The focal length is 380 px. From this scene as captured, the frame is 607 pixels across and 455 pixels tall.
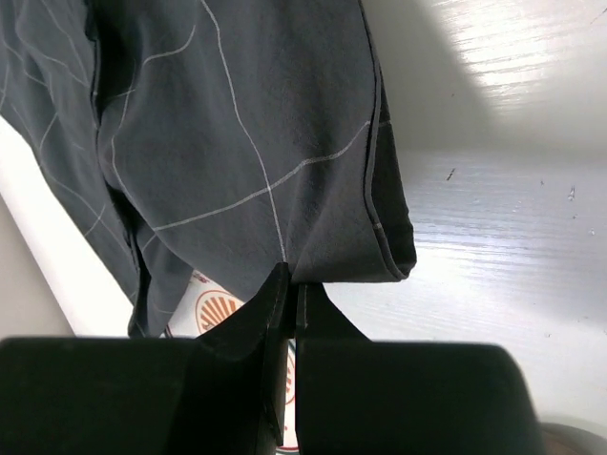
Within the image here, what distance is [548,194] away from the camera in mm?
145

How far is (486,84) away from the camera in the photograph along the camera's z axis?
0.466 feet

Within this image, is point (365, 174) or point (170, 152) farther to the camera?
point (170, 152)

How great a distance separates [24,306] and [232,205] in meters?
0.693

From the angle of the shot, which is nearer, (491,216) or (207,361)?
(207,361)

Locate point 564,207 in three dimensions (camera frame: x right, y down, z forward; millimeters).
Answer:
(102, -8, 143)

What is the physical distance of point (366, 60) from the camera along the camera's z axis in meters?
0.150

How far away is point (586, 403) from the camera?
0.171m

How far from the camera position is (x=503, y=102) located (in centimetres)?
14.1

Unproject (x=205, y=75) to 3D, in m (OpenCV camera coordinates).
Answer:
(-0.056, -0.087, 0.213)

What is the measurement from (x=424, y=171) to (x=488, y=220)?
0.036 m

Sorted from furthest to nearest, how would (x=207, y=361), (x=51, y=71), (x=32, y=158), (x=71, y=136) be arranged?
(x=32, y=158) → (x=71, y=136) → (x=51, y=71) → (x=207, y=361)

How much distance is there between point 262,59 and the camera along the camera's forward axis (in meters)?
0.175

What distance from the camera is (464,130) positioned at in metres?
0.153

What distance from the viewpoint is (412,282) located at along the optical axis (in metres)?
0.202

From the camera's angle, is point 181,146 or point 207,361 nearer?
point 207,361

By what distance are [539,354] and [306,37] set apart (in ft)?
0.594

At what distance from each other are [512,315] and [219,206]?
168 millimetres

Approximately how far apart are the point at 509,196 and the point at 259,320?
0.397 ft

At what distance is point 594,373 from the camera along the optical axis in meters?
0.163

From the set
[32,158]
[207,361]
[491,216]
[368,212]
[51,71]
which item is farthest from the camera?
[32,158]

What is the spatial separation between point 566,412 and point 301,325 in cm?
17.3

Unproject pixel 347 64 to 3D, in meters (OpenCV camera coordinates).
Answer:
(0.018, -0.068, 0.154)
